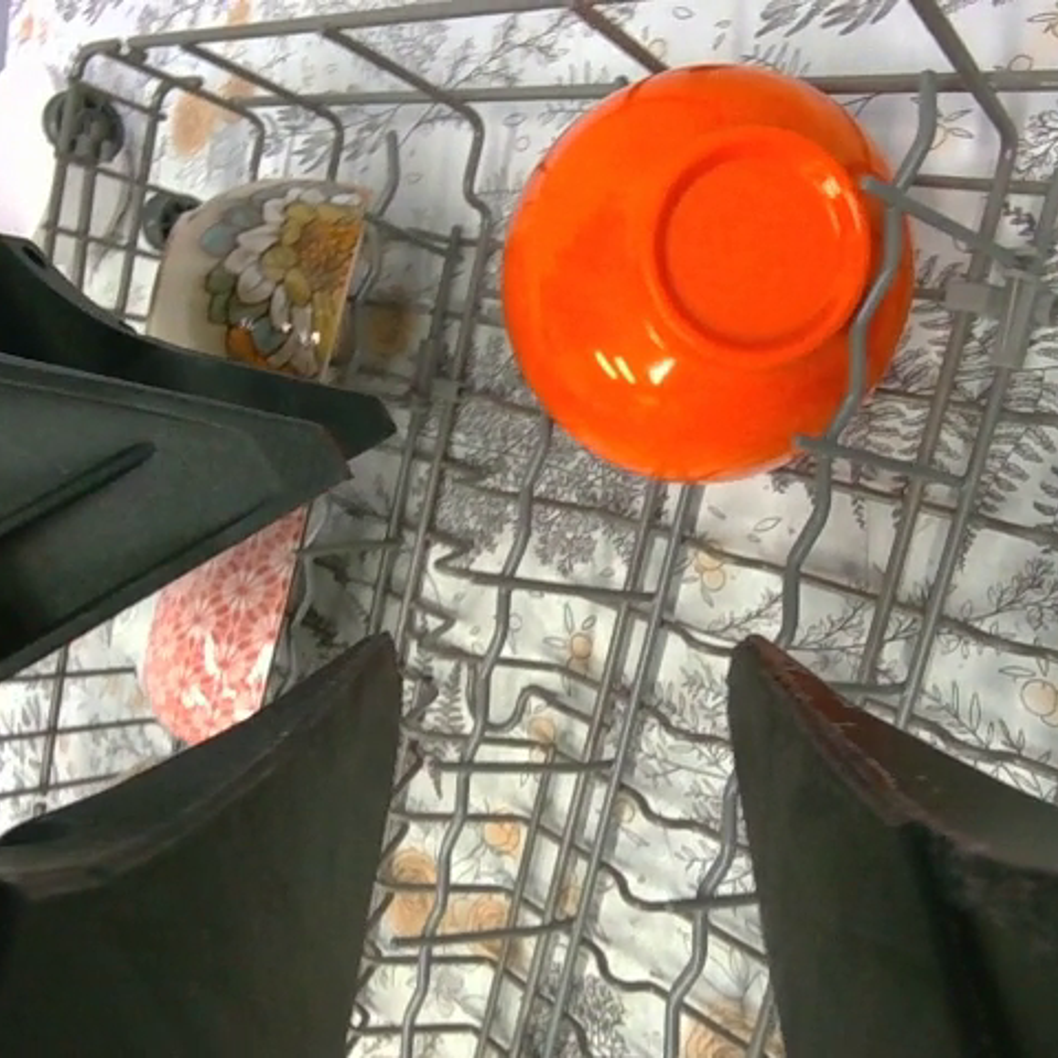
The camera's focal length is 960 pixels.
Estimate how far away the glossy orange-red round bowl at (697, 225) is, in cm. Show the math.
True size ≈ 10.1 cm
Edge pixels: (640, 473), (735, 67)
Size in pixels = sqrt((735 - 640)^2 + (473 - 67)^2) = 417 px
Distance from the camera = focal length * true size / size in pixels = 960 * 10.1 / 417 = 23.3 cm
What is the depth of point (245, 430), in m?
0.182
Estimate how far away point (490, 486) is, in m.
0.368
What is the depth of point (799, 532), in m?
0.292
